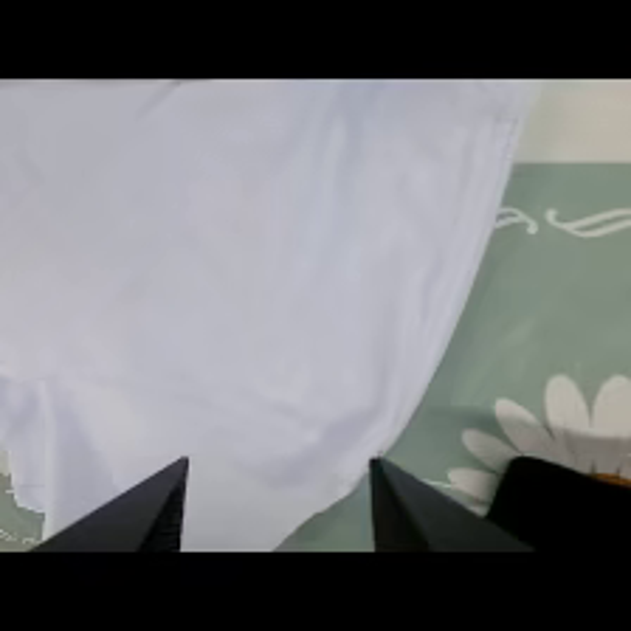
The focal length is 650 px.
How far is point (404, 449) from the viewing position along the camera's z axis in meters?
0.28

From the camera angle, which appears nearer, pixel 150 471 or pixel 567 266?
pixel 567 266

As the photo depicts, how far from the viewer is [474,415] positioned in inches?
10.23

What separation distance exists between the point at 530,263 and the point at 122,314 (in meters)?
0.19

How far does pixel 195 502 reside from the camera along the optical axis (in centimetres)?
36.0

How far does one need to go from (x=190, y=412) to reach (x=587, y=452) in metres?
0.18

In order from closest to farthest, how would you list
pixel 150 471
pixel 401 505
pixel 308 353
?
pixel 401 505, pixel 308 353, pixel 150 471

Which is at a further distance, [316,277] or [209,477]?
[209,477]

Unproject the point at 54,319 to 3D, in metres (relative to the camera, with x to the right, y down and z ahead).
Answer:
(-0.114, -0.017, 0.337)

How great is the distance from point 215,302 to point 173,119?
3.10 inches

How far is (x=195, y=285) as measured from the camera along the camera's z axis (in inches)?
11.38

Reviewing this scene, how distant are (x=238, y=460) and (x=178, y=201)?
0.441ft

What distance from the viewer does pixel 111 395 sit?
1.139 ft

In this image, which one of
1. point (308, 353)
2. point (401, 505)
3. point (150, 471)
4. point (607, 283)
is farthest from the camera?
point (150, 471)

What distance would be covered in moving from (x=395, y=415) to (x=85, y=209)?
6.55 inches

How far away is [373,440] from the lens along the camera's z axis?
11.33 inches

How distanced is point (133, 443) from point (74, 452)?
0.161 feet

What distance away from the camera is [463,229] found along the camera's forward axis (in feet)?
0.75

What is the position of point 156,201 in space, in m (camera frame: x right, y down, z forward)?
(-0.050, -0.064, 0.276)

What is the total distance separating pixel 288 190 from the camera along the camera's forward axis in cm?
24.9

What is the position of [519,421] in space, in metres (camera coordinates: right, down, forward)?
(0.096, 0.027, 0.252)

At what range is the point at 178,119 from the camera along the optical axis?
25.3 centimetres

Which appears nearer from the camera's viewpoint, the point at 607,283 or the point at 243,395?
the point at 607,283
